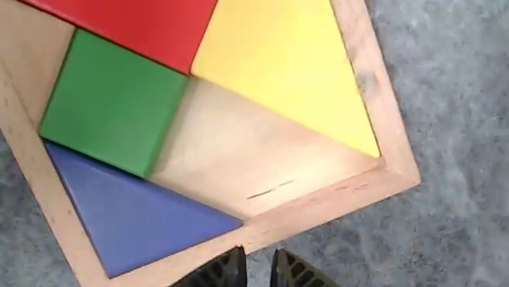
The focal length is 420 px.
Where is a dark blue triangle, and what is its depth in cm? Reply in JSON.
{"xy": [137, 219], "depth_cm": 14.1}
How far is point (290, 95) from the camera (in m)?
0.139
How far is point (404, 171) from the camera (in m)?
0.147
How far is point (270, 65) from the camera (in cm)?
13.6
